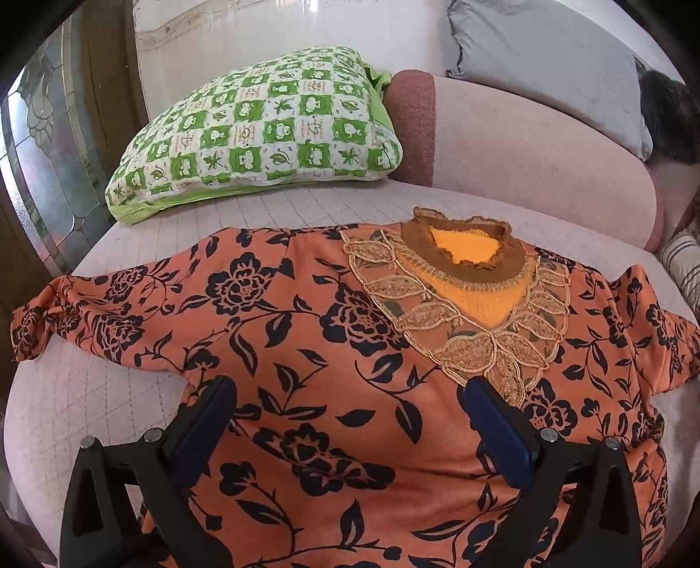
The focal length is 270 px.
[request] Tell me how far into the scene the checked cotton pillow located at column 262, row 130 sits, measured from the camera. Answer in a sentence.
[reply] The checked cotton pillow located at column 262, row 130 sits about 12.0 in away.
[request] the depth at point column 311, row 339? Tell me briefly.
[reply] Roughly 8.0 in from the viewpoint.
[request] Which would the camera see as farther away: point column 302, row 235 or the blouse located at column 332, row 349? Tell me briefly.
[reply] Looks like point column 302, row 235.
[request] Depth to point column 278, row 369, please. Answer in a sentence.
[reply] The depth is 7.3 in.
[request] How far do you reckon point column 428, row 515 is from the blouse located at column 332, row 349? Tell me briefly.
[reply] ~5.4 in
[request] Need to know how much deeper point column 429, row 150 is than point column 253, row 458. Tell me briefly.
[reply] Roughly 10.5 in.
